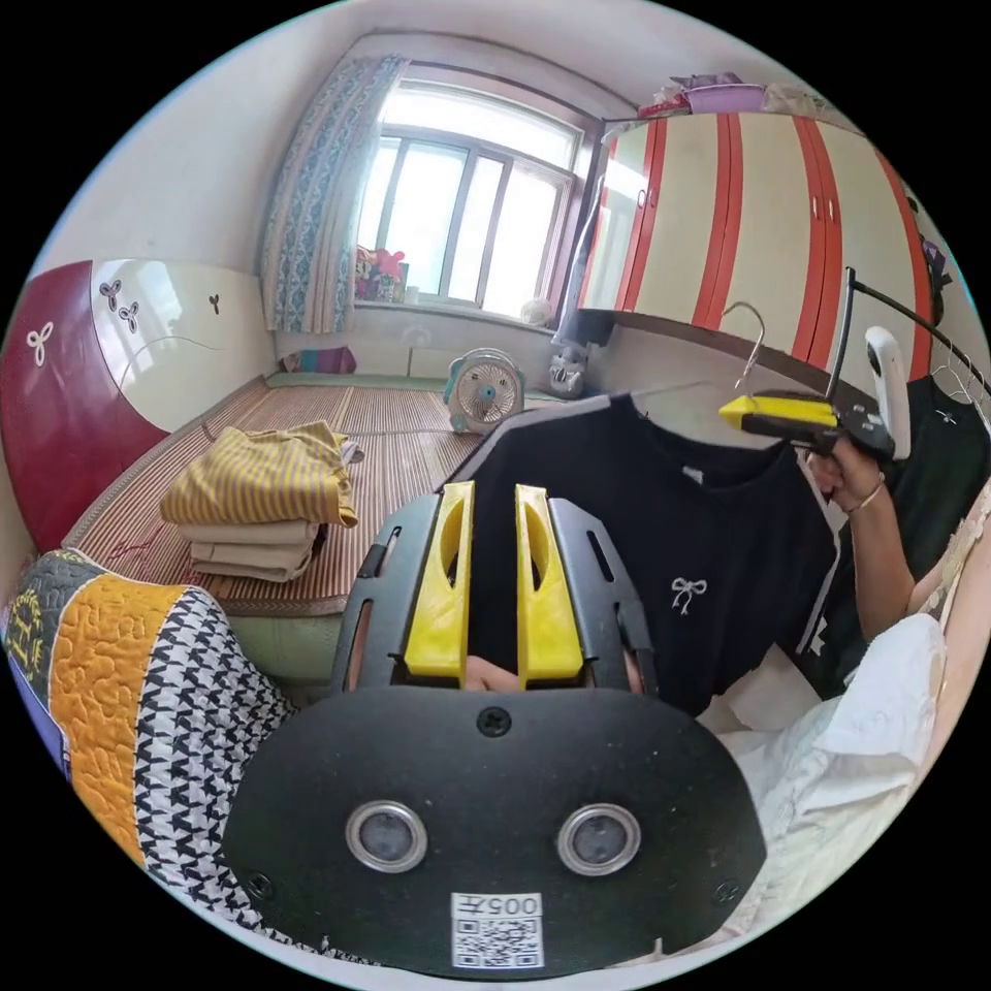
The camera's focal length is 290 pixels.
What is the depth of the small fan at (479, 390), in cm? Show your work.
Actual span ≈ 35.7 cm
Edges: (446, 388), (524, 393)
Span in the image = √((524 - 446)² + (393 - 388)²) = 78 px
Distance from the camera = focal length · actual span / span in the image = 290 · 35.7 / 78 = 132.7 cm
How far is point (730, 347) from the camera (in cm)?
130.6
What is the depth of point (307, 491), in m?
0.472
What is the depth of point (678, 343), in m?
1.880
